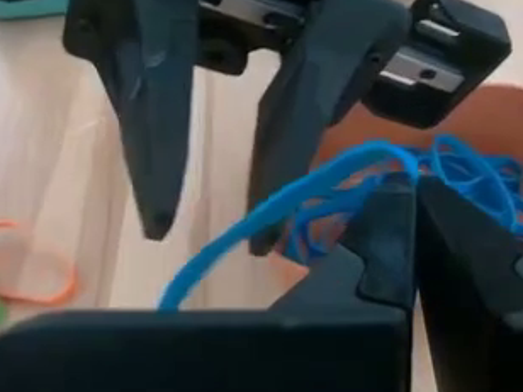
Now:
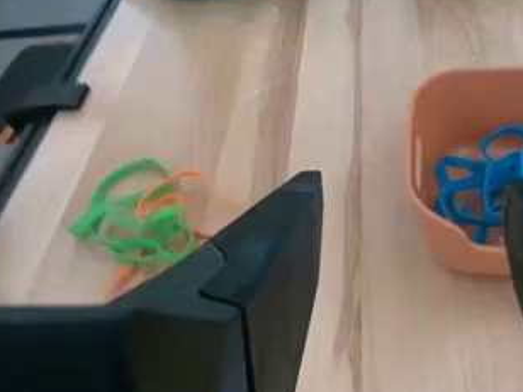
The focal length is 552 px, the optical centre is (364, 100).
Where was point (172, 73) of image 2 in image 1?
out of view
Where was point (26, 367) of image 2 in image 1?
on the gripper
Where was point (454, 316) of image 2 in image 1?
hidden
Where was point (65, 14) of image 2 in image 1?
out of view
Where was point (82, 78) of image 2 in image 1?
out of view
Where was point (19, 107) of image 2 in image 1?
out of view
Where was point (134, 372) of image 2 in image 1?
on the gripper
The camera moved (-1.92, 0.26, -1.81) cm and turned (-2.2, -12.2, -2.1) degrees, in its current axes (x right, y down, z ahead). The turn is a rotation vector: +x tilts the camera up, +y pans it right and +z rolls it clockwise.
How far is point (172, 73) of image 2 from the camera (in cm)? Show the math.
Match in image 1: out of view, so can't triangulate
Depth by eye ≈ 42.8 cm
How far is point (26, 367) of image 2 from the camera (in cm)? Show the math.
Match in image 1: it moves with the camera, so can't triangulate
Depth by eye ≈ 3.5 cm
